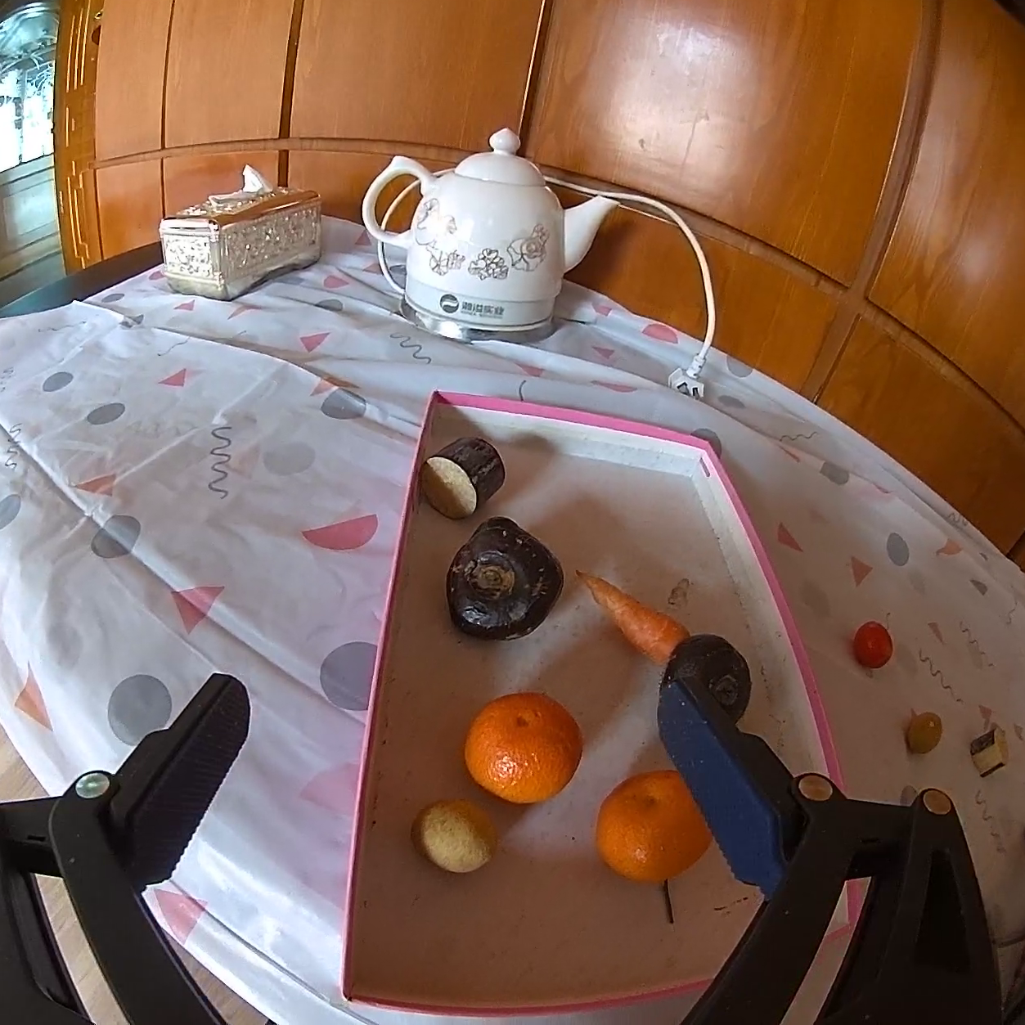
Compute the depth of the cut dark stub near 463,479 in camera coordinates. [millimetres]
Somewhere near 239 millimetres.
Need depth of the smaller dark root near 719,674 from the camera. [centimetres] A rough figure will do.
Somewhere near 18 centimetres.
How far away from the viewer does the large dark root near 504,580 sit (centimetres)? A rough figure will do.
Roughly 20 centimetres from the viewpoint.
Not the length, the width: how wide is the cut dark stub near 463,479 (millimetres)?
42 millimetres wide.
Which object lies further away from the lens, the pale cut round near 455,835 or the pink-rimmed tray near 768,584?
I think the pink-rimmed tray.
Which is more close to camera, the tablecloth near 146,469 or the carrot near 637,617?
The carrot is in front.
